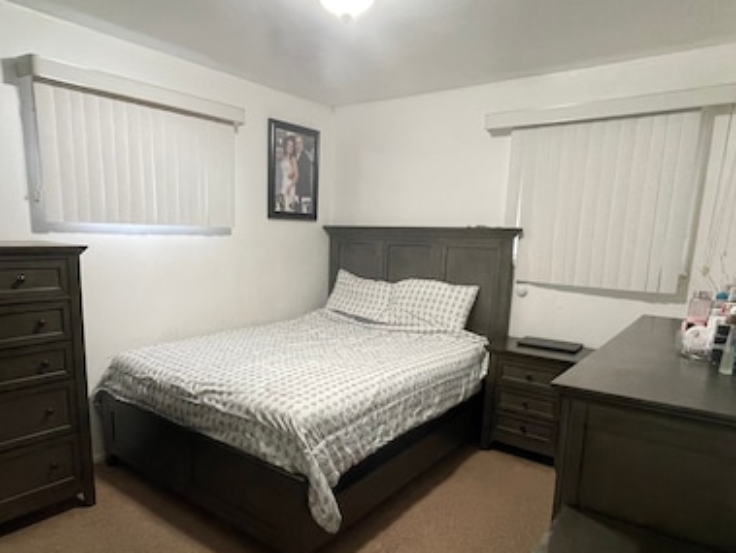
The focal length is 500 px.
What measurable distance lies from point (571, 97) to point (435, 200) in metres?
1.04

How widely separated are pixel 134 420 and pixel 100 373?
17.5 inches

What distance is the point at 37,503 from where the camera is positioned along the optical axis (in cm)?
203

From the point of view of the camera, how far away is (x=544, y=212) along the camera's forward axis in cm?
333

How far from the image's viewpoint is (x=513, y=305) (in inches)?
137

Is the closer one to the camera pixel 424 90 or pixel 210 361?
pixel 210 361

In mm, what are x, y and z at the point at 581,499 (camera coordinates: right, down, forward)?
(566, 603, 1302)

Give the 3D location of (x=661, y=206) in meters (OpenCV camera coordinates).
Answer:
(1.63, -0.36, 2.97)

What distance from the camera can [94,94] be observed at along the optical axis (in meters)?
2.62

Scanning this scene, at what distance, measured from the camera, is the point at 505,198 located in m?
3.50

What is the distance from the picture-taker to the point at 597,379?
4.54ft

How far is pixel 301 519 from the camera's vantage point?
1.76 meters

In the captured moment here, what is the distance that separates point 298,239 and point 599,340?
2.26 m

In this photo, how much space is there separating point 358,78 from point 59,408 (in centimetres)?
265

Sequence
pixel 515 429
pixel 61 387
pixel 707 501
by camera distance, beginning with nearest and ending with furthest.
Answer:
pixel 707 501
pixel 61 387
pixel 515 429

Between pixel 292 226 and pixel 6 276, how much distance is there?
2188 millimetres

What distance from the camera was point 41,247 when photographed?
2014mm

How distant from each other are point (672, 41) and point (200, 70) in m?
2.61

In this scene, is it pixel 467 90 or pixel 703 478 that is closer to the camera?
pixel 703 478

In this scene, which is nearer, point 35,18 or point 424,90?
point 35,18

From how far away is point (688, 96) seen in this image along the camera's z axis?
283cm

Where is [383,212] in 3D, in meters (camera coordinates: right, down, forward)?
(0.10, -0.47, 4.01)

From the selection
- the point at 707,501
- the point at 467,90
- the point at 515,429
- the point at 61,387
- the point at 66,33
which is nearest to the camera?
the point at 707,501
